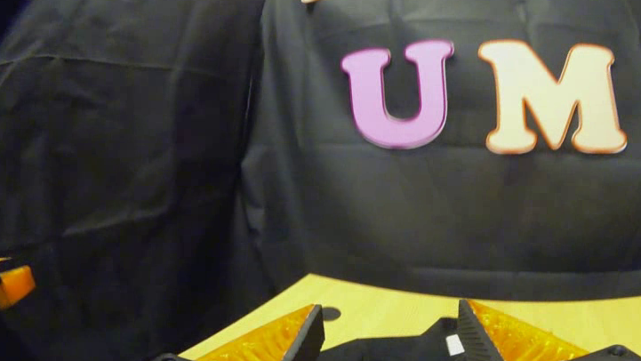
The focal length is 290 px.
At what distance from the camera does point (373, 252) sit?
31.19 inches

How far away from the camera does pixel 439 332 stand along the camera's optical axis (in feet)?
1.212

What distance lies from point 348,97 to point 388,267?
550 millimetres

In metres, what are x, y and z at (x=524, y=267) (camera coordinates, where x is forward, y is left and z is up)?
(0.580, -0.507, -0.244)

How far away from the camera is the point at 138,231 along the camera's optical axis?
0.632 m

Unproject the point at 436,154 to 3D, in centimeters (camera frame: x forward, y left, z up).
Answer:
(67.3, -28.1, 7.8)

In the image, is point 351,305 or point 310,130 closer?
point 351,305

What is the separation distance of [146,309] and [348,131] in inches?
31.05

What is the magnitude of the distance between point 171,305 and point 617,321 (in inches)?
40.67

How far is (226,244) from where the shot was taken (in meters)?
0.850

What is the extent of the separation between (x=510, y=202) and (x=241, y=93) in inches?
33.68

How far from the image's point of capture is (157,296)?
644 mm

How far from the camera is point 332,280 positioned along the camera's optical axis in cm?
62.4

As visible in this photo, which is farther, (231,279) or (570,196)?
(231,279)

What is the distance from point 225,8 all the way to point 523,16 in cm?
89.1

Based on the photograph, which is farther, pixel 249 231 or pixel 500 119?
pixel 249 231

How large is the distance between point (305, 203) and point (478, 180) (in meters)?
0.497

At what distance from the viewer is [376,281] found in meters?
0.805

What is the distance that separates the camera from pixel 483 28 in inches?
22.45

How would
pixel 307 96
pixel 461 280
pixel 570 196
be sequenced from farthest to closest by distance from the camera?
pixel 307 96, pixel 461 280, pixel 570 196

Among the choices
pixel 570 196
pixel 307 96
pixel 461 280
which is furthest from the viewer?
pixel 307 96

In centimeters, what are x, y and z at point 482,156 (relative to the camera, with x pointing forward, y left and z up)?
(61.6, -37.7, 7.2)

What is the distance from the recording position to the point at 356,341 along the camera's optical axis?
39.8cm
